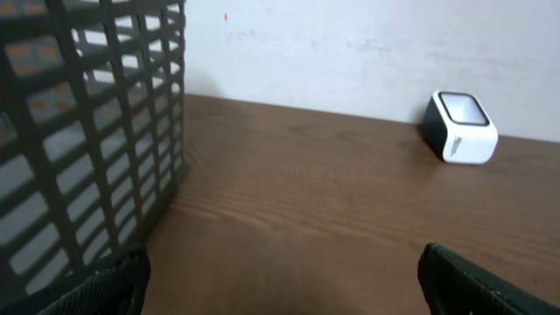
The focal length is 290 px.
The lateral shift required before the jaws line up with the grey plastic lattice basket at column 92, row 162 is 12.1 centimeters left.
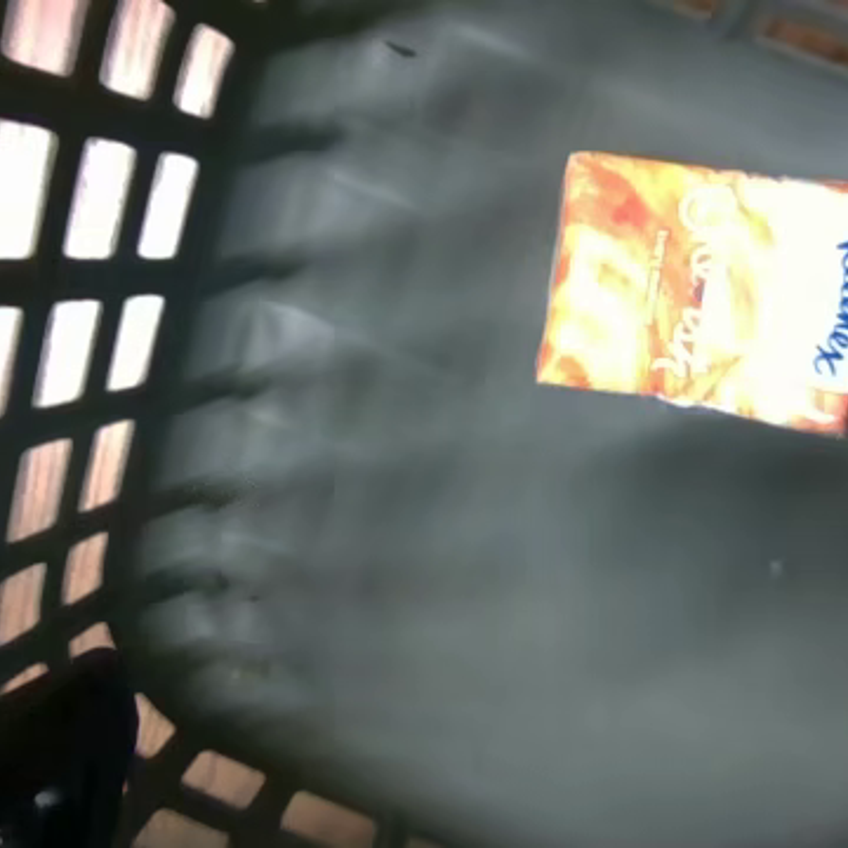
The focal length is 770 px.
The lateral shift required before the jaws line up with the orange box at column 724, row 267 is 5.1 centimeters right.
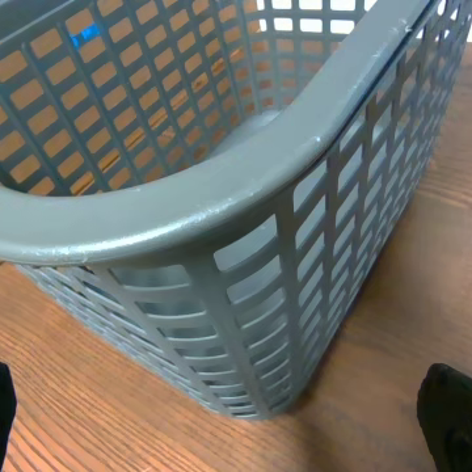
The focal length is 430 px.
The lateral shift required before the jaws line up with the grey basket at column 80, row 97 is 11.6 centimeters left.
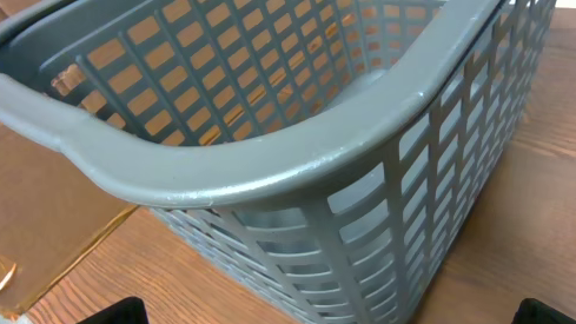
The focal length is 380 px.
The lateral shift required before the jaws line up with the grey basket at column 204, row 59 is 11.9 centimeters left.
